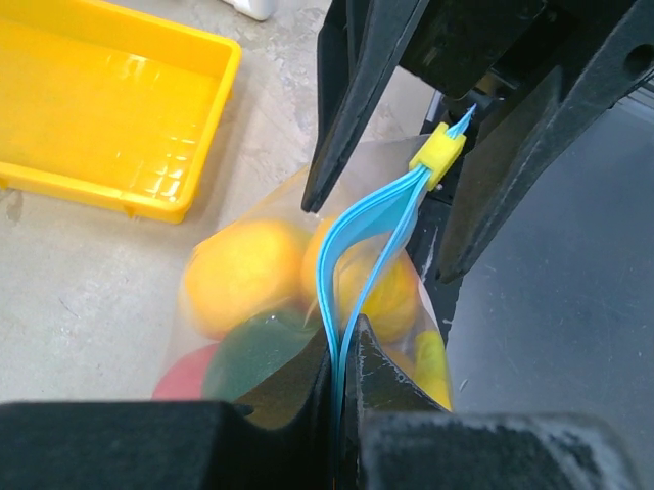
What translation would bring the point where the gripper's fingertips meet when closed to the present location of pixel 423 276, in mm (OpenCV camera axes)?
(112, 13, 384)

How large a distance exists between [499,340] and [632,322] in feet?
0.710

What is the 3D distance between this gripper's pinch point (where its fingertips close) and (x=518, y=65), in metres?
0.111

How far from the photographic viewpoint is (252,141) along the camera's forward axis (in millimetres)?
575

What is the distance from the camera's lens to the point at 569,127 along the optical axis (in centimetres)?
11.4

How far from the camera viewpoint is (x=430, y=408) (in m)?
0.070

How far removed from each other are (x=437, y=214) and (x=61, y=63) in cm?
50.2

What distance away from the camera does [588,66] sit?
0.107 metres

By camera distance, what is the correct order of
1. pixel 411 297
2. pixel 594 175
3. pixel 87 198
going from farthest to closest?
pixel 594 175, pixel 87 198, pixel 411 297

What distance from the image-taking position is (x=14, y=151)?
0.510 metres

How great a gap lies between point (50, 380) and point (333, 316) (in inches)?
16.33

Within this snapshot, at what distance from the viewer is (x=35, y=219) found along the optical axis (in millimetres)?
485

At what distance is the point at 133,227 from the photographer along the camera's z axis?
500 millimetres

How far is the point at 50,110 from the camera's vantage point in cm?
53.8

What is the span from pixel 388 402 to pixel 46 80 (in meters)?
0.626

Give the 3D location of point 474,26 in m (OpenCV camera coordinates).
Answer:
(0.050, -0.075, 0.145)

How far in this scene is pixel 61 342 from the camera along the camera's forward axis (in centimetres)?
44.2

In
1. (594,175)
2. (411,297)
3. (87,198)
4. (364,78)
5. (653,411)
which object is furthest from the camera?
(594,175)

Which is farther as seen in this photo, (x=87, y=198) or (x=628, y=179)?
(x=628, y=179)

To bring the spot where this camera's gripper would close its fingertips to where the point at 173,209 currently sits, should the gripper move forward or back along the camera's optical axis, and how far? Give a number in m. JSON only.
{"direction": "forward", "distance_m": 0.315}

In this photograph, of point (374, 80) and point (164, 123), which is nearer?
point (374, 80)

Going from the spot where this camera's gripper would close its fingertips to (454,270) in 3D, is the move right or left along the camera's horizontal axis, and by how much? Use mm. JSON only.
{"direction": "right", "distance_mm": 31}

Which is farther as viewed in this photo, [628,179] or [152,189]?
[628,179]

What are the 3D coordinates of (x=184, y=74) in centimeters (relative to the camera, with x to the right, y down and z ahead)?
(-18.3, -22.2, 59.1)

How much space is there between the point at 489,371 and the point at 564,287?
0.567 feet

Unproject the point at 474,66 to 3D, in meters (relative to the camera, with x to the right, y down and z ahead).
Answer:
(0.054, -0.066, 0.157)

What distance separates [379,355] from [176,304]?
1.342 ft
